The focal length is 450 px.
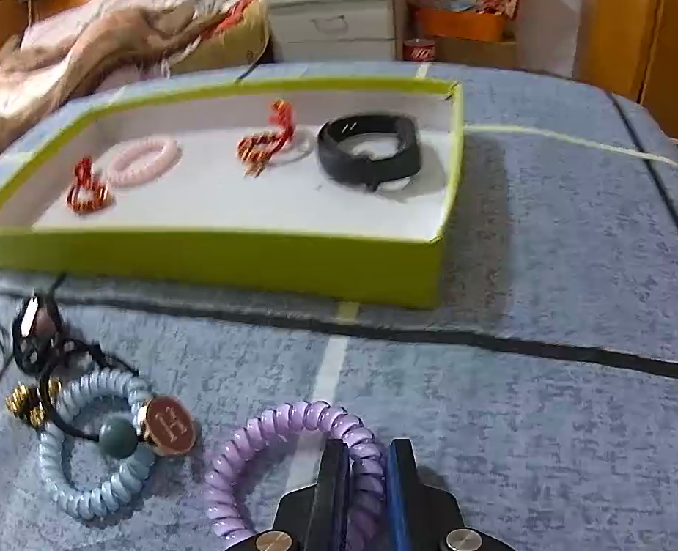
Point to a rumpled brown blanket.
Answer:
(0, 70)

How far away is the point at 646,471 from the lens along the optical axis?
0.106 m

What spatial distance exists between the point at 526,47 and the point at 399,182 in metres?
1.664

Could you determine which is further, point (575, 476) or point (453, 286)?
point (453, 286)

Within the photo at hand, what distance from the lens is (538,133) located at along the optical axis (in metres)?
0.255

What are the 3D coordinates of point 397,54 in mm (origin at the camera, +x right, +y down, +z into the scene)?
(170, -694, 1278)

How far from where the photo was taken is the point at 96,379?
0.147m

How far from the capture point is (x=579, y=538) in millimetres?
97

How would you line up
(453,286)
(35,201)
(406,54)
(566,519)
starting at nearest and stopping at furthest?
1. (566,519)
2. (453,286)
3. (35,201)
4. (406,54)

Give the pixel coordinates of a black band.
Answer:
[370, 147]

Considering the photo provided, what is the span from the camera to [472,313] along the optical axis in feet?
0.523

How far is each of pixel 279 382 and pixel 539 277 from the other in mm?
109

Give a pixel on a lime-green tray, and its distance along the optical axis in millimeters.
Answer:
(220, 261), 170 millimeters

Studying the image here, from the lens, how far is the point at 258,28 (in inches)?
48.06

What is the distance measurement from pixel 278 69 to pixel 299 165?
18.5 cm

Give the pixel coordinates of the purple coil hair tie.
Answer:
(249, 448)

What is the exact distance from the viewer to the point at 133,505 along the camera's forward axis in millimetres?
119

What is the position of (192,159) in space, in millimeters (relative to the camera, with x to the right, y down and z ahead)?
(-92, -75, 269)

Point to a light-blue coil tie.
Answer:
(95, 481)

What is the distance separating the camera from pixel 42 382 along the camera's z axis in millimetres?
144

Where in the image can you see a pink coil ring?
(144,160)

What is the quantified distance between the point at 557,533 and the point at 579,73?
1.678 metres

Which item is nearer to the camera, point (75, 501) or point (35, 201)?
point (75, 501)
